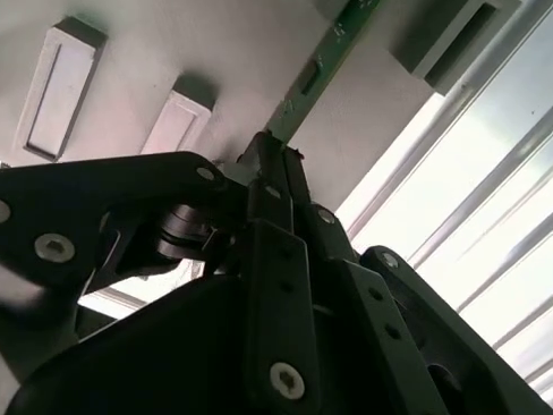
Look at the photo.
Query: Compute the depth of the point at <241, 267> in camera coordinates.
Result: 0.094 m from the camera.
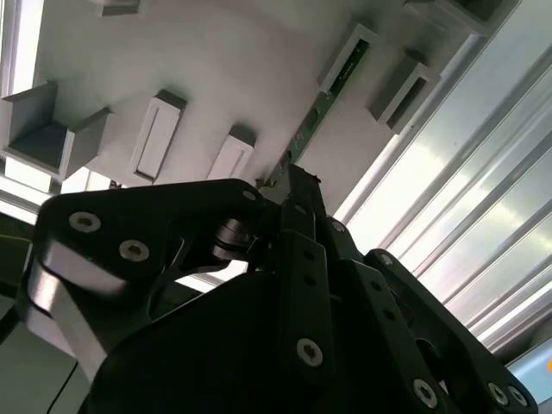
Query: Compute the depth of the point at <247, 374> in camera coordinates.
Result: 0.064 m from the camera.
